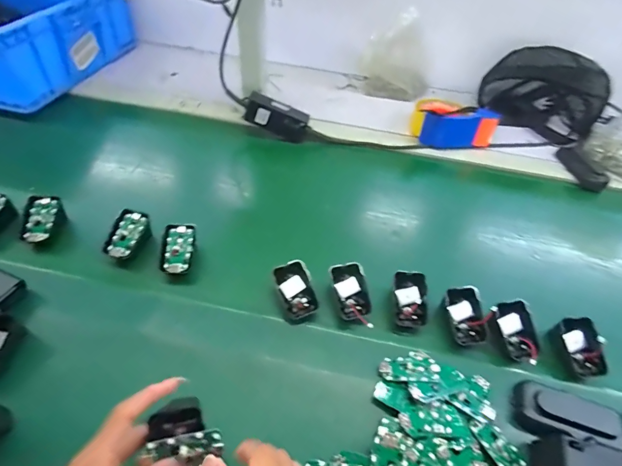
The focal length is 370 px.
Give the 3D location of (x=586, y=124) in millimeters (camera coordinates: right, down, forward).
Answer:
(580, -228, 770)

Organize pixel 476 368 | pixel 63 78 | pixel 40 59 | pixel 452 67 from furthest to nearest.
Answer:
pixel 452 67
pixel 63 78
pixel 40 59
pixel 476 368

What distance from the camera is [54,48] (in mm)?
704

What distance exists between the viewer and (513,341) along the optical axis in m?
0.45

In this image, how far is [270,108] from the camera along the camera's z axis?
0.67 meters

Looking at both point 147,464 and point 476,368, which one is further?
point 476,368

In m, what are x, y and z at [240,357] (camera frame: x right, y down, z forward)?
(-0.094, 0.165, 0.487)

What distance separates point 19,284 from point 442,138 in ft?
2.32

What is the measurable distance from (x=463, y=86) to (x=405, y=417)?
3.126 feet

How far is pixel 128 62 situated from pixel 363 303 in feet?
2.68

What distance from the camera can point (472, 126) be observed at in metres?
0.70

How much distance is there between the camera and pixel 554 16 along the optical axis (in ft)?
2.95

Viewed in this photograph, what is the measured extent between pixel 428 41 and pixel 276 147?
571 mm

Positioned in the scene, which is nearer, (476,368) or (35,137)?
(476,368)

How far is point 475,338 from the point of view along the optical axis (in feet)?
1.48

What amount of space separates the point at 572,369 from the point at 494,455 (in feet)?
0.51

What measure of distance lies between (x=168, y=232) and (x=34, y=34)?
48.7 centimetres

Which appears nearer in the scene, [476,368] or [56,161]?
[476,368]

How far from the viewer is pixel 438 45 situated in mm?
974

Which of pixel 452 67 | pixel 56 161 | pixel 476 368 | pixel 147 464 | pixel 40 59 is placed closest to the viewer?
pixel 147 464

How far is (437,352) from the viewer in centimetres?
46.4

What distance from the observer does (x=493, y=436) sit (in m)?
0.38

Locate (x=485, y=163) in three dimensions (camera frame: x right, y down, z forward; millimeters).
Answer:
(345, -137, 721)
